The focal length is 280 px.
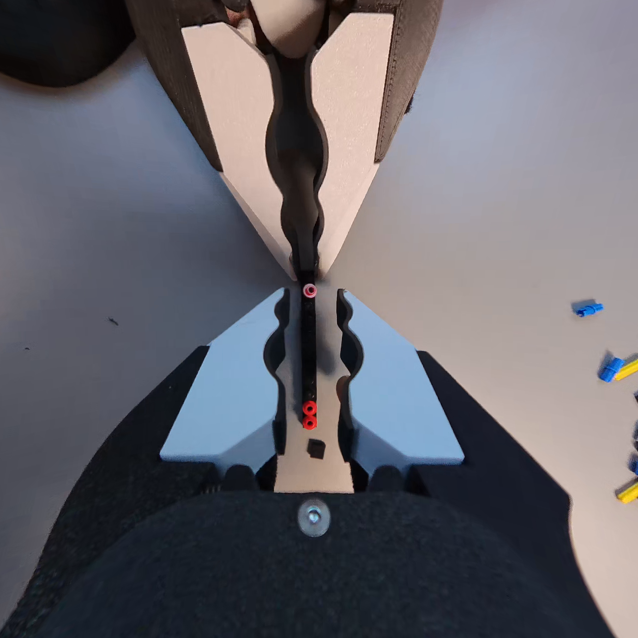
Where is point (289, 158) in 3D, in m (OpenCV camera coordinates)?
(-0.017, -0.091, 0.161)

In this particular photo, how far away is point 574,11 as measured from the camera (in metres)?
0.174

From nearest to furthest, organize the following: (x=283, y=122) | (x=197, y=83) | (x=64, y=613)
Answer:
(x=64, y=613), (x=197, y=83), (x=283, y=122)

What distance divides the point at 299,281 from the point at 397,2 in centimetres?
11.2

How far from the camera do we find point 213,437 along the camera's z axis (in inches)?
2.61

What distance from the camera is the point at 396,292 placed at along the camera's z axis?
0.549 feet

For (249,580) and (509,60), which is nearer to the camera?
(249,580)

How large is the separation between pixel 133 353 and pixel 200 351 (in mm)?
88

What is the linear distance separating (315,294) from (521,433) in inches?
5.94

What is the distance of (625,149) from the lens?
17.8 centimetres

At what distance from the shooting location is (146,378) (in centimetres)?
15.5

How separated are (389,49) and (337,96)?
0.76 inches

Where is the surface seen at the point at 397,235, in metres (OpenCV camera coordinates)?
(0.046, -0.049, 0.167)

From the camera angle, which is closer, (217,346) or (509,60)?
(217,346)

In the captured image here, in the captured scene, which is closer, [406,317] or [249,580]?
[249,580]

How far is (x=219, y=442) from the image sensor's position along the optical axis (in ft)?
0.215

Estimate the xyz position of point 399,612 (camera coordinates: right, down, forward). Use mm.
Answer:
(11, 41, 40)

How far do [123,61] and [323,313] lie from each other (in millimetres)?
174

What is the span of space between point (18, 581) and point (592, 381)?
34.5 centimetres

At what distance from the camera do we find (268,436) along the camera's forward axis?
70mm

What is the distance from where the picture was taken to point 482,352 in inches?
6.77

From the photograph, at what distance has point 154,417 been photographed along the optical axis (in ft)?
0.233

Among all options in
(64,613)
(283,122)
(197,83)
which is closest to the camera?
(64,613)
